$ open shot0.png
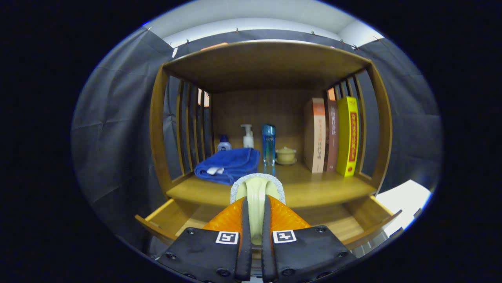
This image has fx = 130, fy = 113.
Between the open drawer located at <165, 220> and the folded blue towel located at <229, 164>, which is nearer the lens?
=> the open drawer
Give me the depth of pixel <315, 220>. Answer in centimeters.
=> 26.9 centimeters
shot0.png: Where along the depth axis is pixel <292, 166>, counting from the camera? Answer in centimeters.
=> 48.9 centimeters
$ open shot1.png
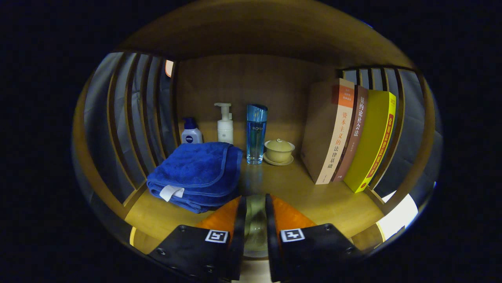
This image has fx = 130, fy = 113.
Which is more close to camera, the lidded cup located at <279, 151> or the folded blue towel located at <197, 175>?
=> the folded blue towel
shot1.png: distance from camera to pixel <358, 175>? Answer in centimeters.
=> 22.8 centimeters
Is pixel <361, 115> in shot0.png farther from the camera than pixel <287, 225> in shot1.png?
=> yep
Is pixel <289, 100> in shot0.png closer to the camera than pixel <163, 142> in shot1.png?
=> nope
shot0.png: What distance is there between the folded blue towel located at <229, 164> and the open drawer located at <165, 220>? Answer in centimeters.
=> 26.5 centimeters
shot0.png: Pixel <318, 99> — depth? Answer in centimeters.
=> 36.1 centimeters
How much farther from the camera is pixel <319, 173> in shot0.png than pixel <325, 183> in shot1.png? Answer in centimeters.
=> 11.1 centimeters
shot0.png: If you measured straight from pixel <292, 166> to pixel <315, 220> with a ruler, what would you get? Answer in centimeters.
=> 26.3 centimeters
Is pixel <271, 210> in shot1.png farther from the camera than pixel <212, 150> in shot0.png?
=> nope
